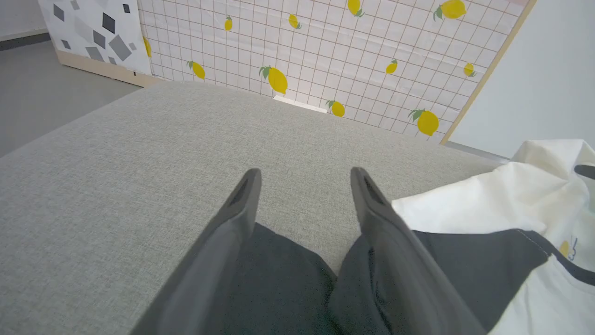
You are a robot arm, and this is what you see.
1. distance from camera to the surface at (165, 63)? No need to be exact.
96 cm
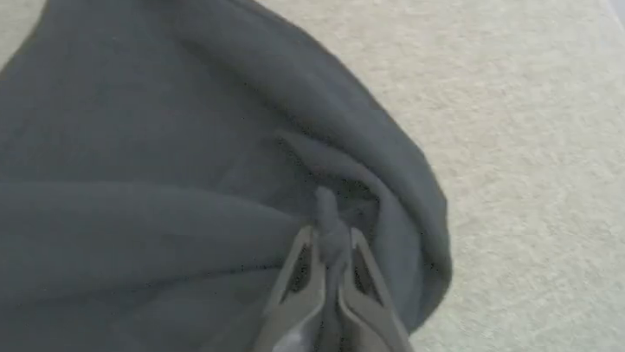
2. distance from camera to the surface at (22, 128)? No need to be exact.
15 cm
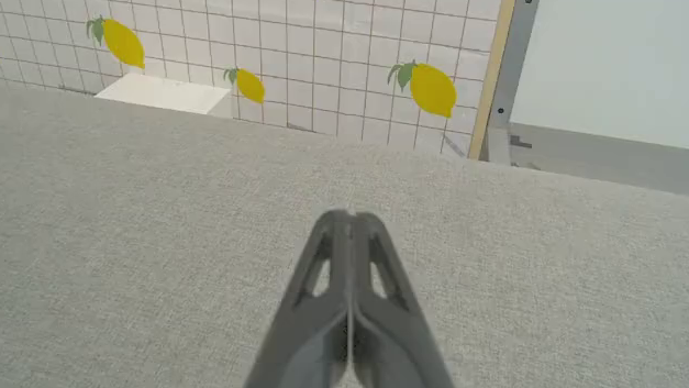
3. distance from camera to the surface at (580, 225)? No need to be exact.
38 cm
